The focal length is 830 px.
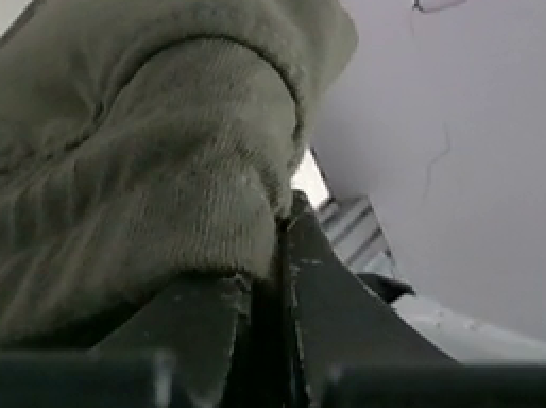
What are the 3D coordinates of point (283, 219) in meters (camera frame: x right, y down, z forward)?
(0.001, 0.002, 0.123)

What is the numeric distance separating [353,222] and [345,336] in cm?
90.3

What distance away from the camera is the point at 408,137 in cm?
97.2

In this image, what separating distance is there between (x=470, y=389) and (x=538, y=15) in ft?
2.913

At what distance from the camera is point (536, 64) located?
0.874m

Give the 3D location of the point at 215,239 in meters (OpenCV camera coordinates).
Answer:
(-0.008, 0.004, 0.112)

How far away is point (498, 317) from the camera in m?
1.005

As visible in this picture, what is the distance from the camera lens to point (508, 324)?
1.001 metres

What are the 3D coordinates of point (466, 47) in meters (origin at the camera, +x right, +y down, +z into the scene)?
(0.213, -0.173, 0.903)

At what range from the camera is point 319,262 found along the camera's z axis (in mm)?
104

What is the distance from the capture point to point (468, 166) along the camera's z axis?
951 millimetres

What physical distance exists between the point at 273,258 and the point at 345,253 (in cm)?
84.6

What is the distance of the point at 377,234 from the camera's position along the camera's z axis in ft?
3.355

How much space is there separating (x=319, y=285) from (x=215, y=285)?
0.039ft

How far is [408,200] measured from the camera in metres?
1.003

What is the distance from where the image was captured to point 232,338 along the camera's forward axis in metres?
0.081
